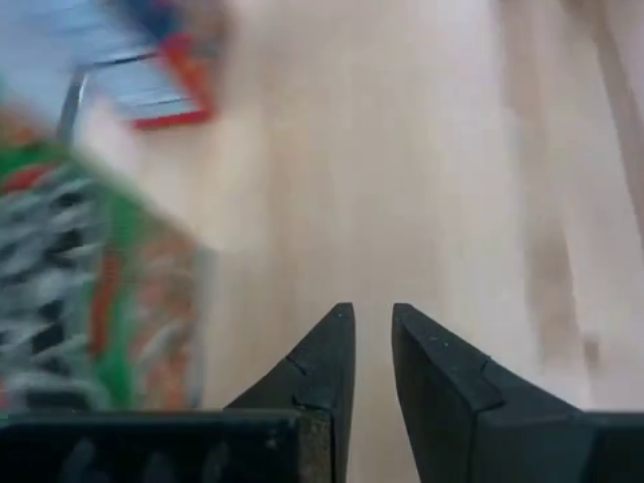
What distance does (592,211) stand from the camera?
0.924ft

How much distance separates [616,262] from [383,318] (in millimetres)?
152

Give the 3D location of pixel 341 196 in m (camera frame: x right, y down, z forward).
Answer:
(0.015, -0.034, 0.332)

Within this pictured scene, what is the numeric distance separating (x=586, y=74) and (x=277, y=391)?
1.170 feet

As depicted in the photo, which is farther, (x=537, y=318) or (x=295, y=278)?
(x=295, y=278)

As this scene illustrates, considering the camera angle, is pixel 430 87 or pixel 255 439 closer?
pixel 255 439

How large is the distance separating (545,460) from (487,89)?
0.339 metres

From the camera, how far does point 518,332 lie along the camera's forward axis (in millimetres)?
267

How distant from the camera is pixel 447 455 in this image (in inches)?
2.69

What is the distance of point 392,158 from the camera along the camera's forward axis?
1.090 ft

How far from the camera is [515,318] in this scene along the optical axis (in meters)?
0.270

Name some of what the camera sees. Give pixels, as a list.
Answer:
- green cereal box (35, 269)

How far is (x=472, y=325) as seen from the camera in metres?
0.275

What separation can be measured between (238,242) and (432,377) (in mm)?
282

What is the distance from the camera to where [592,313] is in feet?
0.854

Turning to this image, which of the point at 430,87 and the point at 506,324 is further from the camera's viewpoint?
the point at 430,87

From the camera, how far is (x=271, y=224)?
338 mm

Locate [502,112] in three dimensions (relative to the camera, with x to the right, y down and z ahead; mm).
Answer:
(136, -98, 323)
